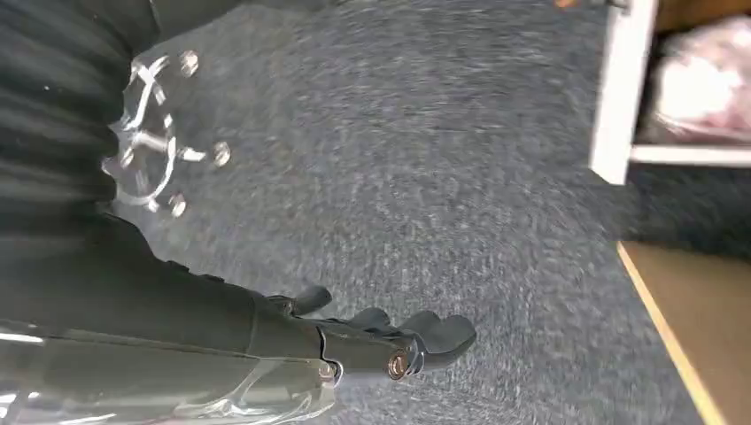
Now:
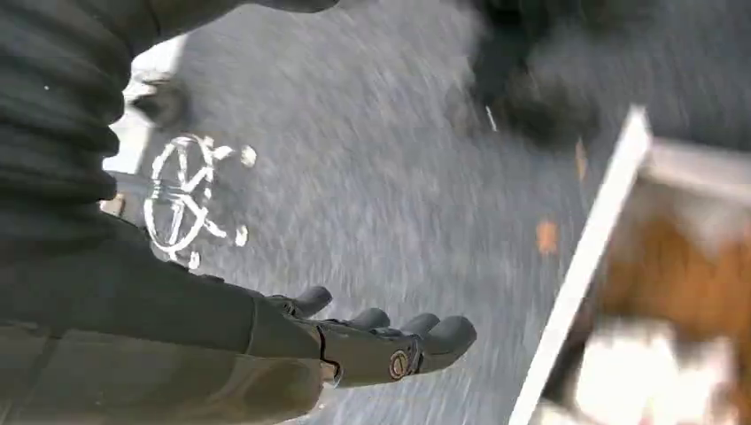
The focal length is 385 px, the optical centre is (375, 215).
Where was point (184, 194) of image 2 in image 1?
[137, 132]
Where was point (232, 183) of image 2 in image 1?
[186, 102]
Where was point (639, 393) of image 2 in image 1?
[727, 88]
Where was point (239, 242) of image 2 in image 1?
[221, 161]
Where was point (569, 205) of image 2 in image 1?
out of view
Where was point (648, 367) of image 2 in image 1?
[731, 60]
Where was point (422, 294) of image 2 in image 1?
[451, 121]
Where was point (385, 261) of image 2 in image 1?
[399, 106]
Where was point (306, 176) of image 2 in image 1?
[272, 56]
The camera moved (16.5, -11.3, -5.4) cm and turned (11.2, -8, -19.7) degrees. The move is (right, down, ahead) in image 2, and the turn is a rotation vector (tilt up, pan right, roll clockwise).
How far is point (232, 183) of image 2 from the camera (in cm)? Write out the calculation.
Match in image 1: (186, 102)
Lens distortion: small
Corrected for the turn = (186, 102) rotated by (-11.2, 8, 19.7) degrees = (287, 140)
Shift in x = 287 - 232 = 55 px
Pixels from centre = 287 - 375 = -88 px
Depth = (focal length * move right - pixels from centre * move ahead) / shift = (385 * 16.5 - (-88) * (-5.4)) / 55 = (6352.5 - 475.2) / 55 = 5877.3 / 55 = 106.9 cm
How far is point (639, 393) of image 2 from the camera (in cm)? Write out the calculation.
Match in image 1: (727, 88)
Lens distortion: small
Corrected for the turn = (727, 88) rotated by (-11.2, 8, 19.7) degrees = (847, 304)
Shift in x = 847 - 639 = 208 px
Pixels from centre = 847 - 375 = 472 px
Depth = (focal length * move right - pixels from centre * move ahead) / shift = (385 * 16.5 - 472 * (-5.4)) / 208 = (6352.5 - (-2548.8)) / 208 = 8901.3 / 208 = 42.8 cm
